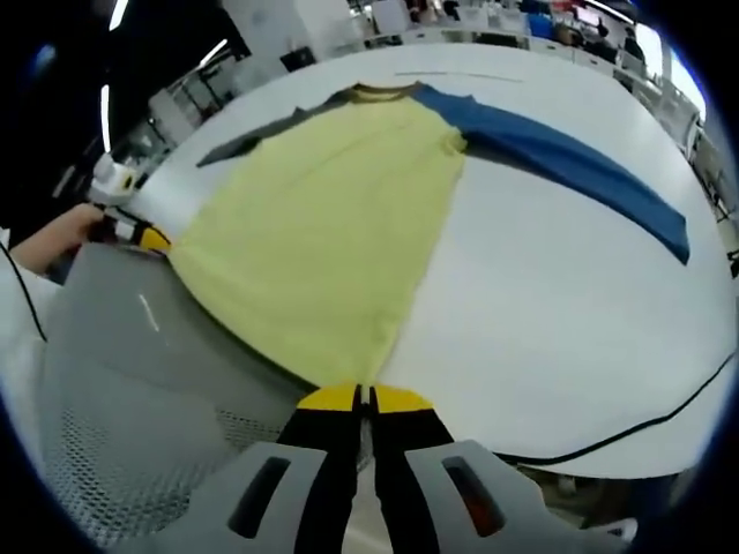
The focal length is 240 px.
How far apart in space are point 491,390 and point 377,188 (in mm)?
184

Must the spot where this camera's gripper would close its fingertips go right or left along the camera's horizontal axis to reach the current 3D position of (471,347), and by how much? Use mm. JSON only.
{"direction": "right", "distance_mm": 49}

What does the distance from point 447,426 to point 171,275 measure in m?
0.370

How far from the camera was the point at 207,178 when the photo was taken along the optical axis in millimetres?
413

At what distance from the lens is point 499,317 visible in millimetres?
128

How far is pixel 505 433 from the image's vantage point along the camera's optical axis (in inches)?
3.72

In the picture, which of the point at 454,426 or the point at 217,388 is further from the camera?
the point at 217,388

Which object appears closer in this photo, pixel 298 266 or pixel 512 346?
pixel 512 346

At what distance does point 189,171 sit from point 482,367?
798 millimetres

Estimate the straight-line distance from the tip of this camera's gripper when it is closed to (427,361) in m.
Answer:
0.025

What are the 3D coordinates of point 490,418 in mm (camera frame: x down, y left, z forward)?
(75, -66, 102)

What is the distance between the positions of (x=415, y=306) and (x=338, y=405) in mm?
78

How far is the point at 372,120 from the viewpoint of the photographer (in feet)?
0.954

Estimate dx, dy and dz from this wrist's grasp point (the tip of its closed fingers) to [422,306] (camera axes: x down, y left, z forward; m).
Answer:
(-0.038, -0.023, 0.019)

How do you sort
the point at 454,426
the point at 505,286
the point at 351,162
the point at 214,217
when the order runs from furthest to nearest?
the point at 214,217 → the point at 351,162 → the point at 505,286 → the point at 454,426

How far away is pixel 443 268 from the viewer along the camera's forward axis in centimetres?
15.5

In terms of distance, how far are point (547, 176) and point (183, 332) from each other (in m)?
0.398

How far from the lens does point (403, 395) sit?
0.098 meters

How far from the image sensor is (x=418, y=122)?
254 mm

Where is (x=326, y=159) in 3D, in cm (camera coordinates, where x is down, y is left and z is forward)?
(-14.1, 4.7, 26.7)

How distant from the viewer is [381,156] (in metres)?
0.237

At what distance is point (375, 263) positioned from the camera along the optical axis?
0.171 m

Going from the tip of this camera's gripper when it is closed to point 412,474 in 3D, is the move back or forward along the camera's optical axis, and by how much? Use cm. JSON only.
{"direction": "back", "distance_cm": 7.9}

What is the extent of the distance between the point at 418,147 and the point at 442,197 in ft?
0.279

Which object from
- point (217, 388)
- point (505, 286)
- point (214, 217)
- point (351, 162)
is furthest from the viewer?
point (214, 217)

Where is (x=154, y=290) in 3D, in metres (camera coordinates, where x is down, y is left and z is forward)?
(0.020, 0.326, 0.273)
